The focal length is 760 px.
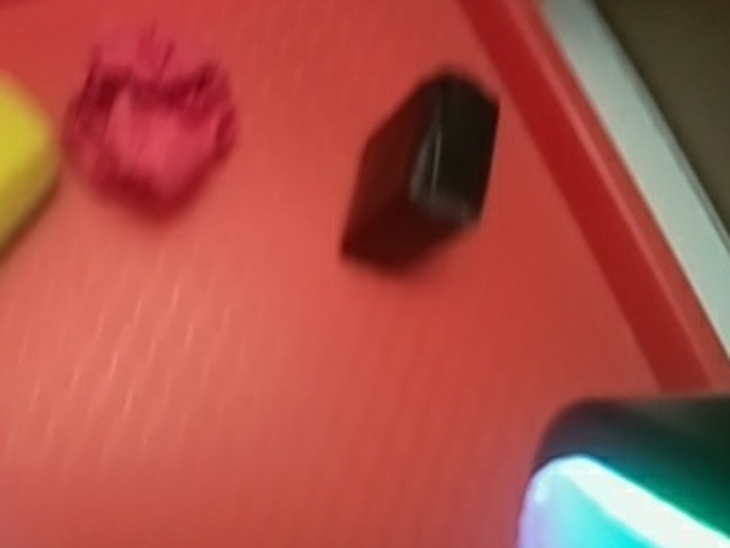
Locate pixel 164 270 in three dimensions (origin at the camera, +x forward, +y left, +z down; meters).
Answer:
(0.223, 0.059, -0.001)

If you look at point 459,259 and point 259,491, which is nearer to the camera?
point 259,491

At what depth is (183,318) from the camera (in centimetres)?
22.1

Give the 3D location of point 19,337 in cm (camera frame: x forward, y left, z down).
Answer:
(20.6, 9.7, 1.8)

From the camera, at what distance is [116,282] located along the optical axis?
21.8cm

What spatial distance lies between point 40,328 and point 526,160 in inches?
6.67

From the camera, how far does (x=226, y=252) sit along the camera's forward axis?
23.0cm

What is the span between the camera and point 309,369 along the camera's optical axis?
0.751 feet

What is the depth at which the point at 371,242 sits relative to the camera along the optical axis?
0.230 meters

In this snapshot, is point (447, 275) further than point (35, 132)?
Yes

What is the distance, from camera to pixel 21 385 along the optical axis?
203mm

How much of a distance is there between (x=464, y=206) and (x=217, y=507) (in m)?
0.107

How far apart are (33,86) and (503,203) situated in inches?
6.24

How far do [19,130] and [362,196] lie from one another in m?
0.101

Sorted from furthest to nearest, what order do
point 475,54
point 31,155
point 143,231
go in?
point 475,54 → point 143,231 → point 31,155

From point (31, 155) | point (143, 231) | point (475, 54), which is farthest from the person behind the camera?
point (475, 54)

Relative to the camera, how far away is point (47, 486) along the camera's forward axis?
198 millimetres

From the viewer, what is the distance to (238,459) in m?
0.216

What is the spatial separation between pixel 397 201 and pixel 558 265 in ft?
0.274

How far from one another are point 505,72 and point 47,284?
0.560ft

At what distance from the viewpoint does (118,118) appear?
0.631ft

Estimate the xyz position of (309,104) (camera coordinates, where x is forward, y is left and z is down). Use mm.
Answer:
(252, 18, -56)
